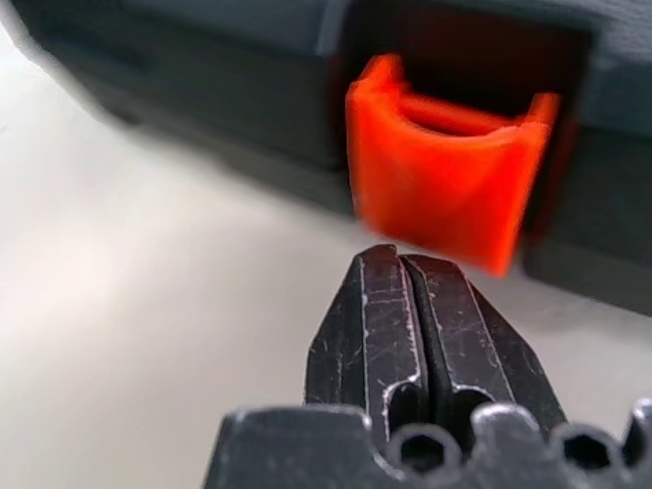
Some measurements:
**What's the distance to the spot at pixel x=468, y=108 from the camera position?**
approx. 3.3 inches

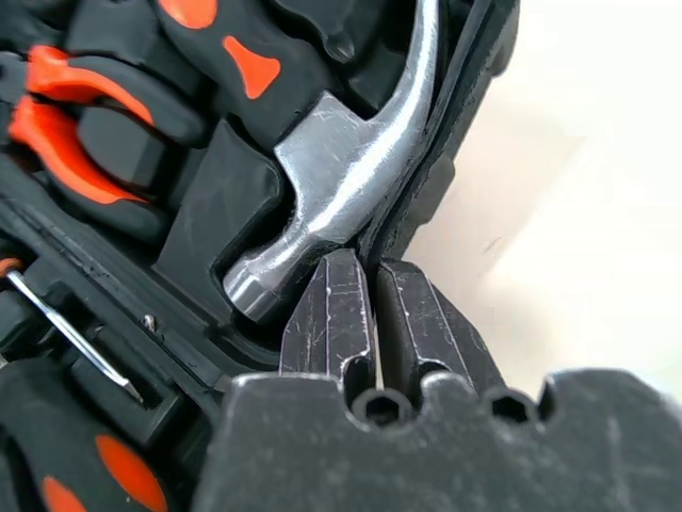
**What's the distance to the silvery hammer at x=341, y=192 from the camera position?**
approx. 4.0 inches

